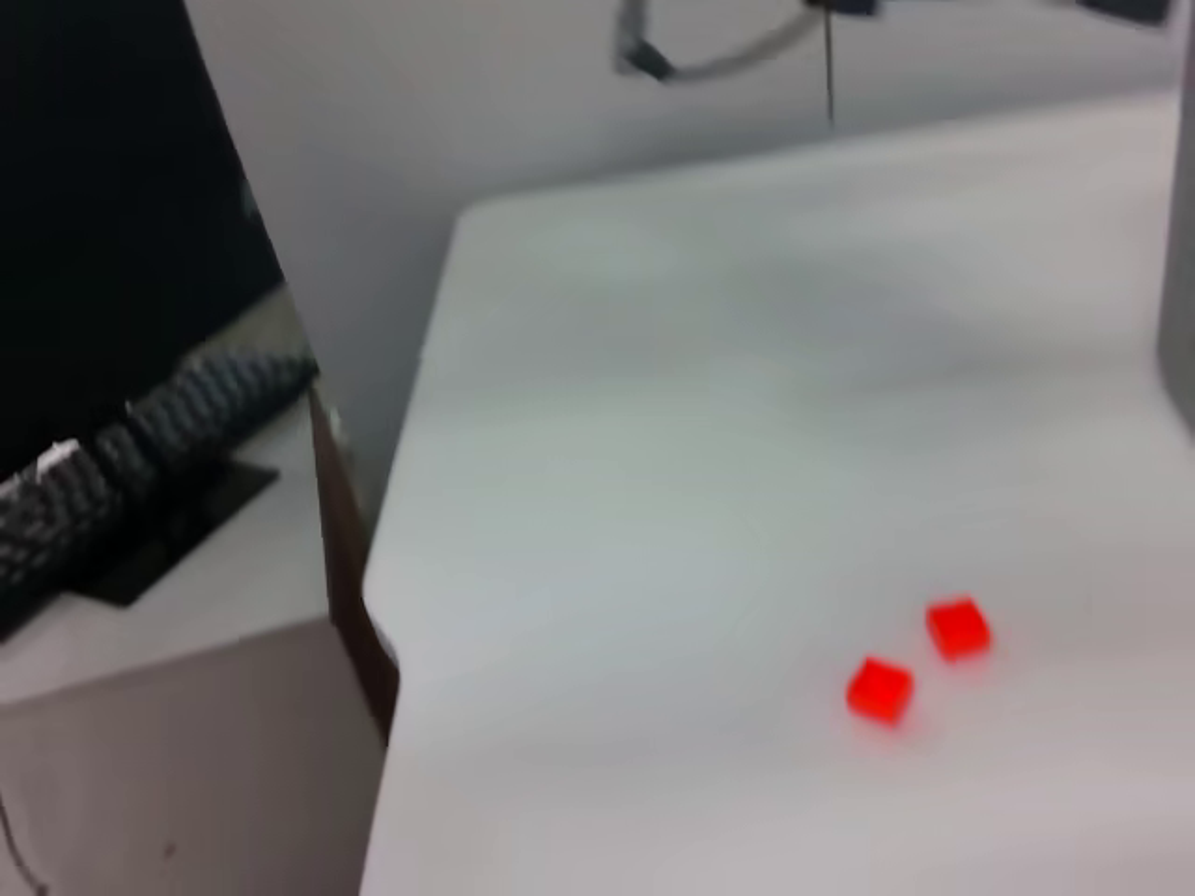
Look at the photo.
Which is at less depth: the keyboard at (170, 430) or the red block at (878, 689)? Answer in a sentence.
For the keyboard at (170, 430) versus the red block at (878, 689), closer to the camera is the red block.

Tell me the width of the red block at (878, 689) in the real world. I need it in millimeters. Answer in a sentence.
The real width of the red block at (878, 689) is roughly 18 millimeters.

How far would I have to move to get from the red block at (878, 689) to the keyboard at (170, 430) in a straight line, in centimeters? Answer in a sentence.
Measured in 3D, the distance from the red block at (878, 689) to the keyboard at (170, 430) is 75.3 centimeters.

